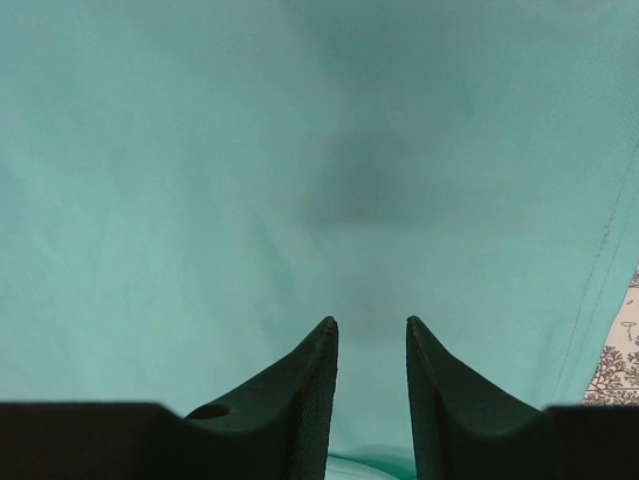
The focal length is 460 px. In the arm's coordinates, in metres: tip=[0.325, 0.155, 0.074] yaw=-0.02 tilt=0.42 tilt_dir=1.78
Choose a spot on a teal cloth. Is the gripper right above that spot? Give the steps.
Teal cloth: pixel (242, 162)
Where the gripper would land: (387, 248)
Gap right in the image ≈ -0.060 m
Gap up in the image ≈ 0.038 m
Image right, in the arm's axes = (cos(yaw), sin(yaw)) = (cos(-0.02), sin(-0.02)) = (1.000, -0.020)
Image up, in the arm's axes = (-sin(yaw), cos(yaw)) = (0.020, 1.000)
Move = gap right · image right + gap up · image up = -0.060 · (1.000, -0.020) + 0.038 · (0.020, 1.000) = (-0.059, 0.039) m
Target = tip + move = (0.325, 0.155) + (-0.059, 0.039) = (0.266, 0.194) m
Distance to move = √((-0.059)² + 0.039²) = 0.071 m
Lined up (within 0.02 m)? 0.071 ≥ 0.02, so no
